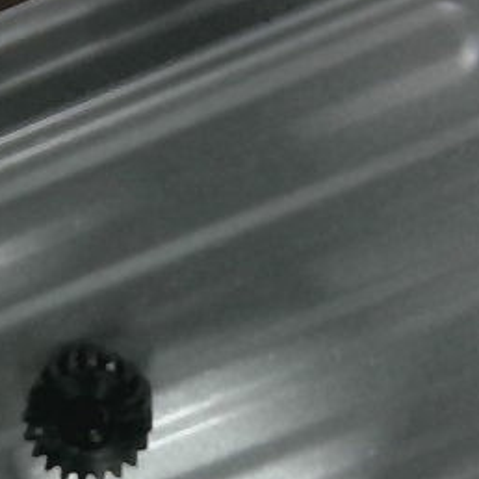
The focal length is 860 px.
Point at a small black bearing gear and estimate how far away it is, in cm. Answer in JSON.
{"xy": [88, 413], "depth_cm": 14.2}
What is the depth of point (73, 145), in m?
0.146
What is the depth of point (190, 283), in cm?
14.9
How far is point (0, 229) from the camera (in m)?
0.148
